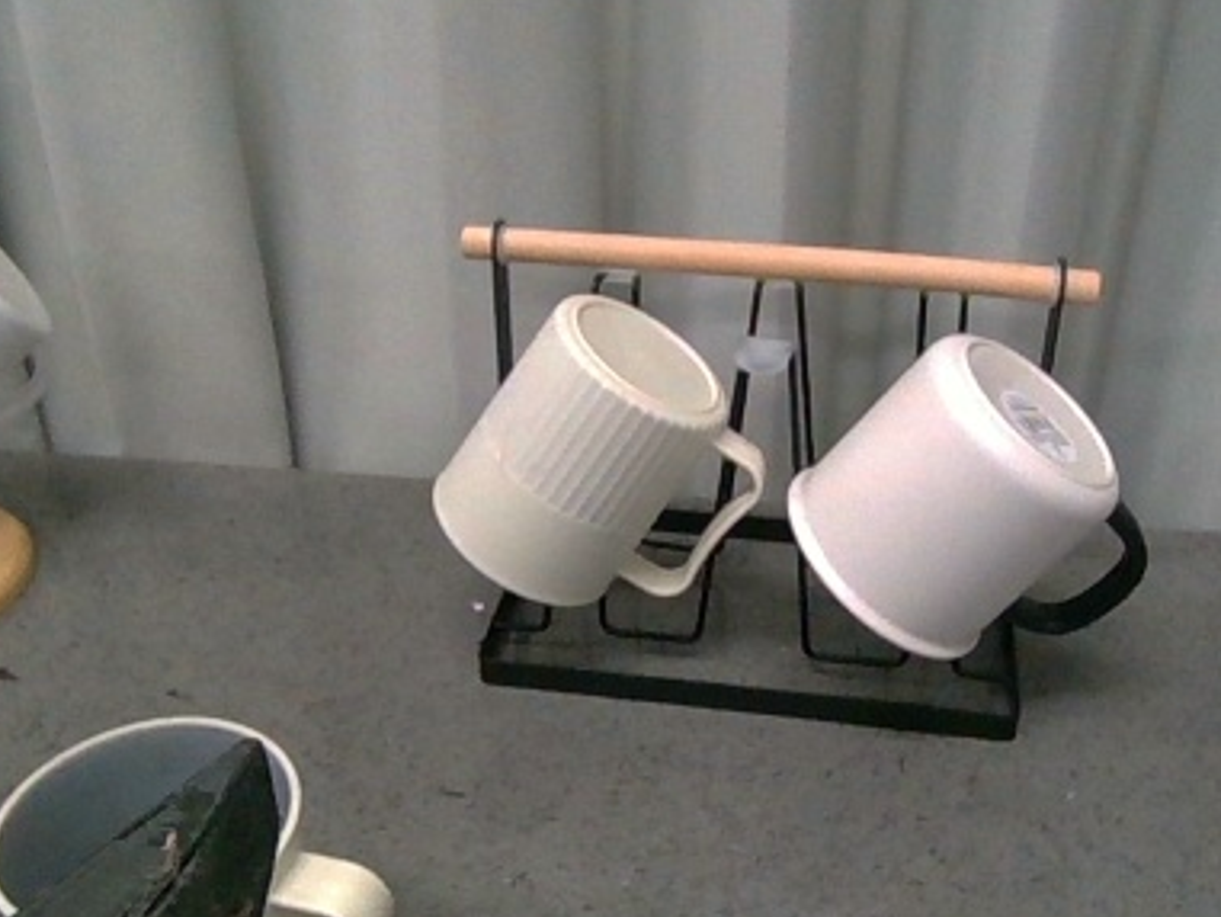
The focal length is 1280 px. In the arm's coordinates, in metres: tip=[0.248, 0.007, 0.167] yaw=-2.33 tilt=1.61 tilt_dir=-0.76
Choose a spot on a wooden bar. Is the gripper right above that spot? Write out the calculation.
Wooden bar: at (581, 248)
Going straight down, the gripper lands: below the picture
Gap right in the picture ≈ -0.048 m
Gap up in the picture ≈ 0.417 m
Picture right, in the arm's axes = (cos(yaw), sin(yaw)) = (cos(-2.33), sin(-2.33)) = (-0.688, -0.725)
Picture up, in the arm's axes = (-sin(yaw), cos(yaw)) = (0.725, -0.688)
Move = gap right × picture right + gap up × picture up = -0.048 × (-0.688, -0.725) + 0.417 × (0.725, -0.688) = (0.335, -0.252) m
Goal = tip + move = (0.248, 0.007) + (0.335, -0.252) = (0.583, -0.245) m
Length of the move = √(0.335² + (-0.252)²) = 0.419 m
Lined up (within 0.02 m)? 0.419 ≥ 0.02, so no
